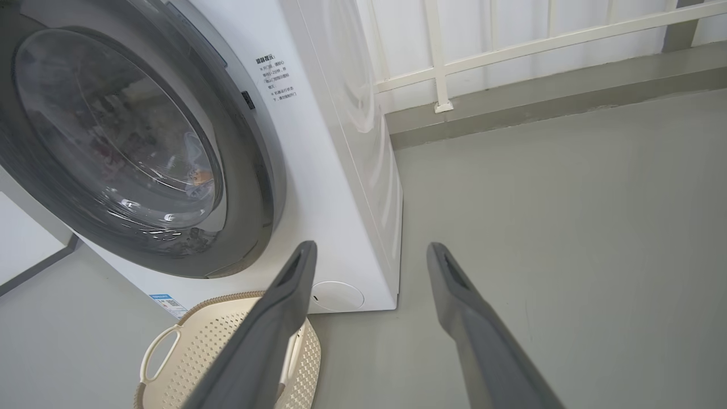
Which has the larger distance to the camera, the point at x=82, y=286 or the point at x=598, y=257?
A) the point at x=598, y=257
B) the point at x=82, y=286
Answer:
B)
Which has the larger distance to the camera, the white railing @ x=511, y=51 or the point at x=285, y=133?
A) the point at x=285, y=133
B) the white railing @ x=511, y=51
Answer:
B)
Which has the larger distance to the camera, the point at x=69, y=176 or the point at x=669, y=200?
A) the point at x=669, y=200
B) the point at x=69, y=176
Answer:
A)
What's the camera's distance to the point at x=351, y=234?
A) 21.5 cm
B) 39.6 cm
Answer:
B)
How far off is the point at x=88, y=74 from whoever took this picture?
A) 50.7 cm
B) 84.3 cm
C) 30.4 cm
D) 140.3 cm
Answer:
C)
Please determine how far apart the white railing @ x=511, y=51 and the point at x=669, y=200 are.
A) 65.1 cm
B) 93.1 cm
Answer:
A)
